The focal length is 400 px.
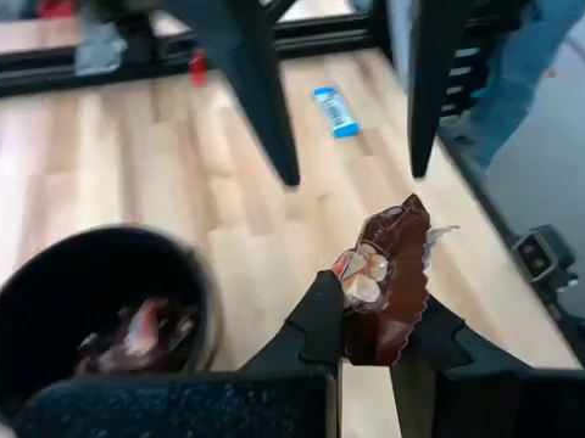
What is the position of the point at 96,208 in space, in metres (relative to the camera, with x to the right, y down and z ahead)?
(-0.218, -0.011, 0.463)

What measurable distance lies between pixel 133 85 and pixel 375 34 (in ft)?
1.248

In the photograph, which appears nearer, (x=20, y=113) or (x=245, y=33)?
(x=245, y=33)

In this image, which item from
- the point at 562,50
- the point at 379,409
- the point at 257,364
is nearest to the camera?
the point at 257,364

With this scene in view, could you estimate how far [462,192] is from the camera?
47.7 cm

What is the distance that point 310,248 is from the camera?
43.3 cm

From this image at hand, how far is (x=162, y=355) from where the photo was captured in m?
0.300

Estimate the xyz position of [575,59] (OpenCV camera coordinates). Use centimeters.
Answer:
(159.9, -90.7, 208.2)

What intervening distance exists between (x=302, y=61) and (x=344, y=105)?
0.120 m

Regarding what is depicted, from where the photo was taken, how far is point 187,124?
0.538 m

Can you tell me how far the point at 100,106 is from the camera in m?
0.555

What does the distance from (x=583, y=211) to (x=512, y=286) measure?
146.2 cm

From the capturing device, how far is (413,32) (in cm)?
11.4

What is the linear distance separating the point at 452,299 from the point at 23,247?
45.2 cm

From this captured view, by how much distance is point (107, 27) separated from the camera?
612 millimetres

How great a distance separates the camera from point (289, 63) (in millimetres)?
615

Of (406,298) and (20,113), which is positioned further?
(20,113)
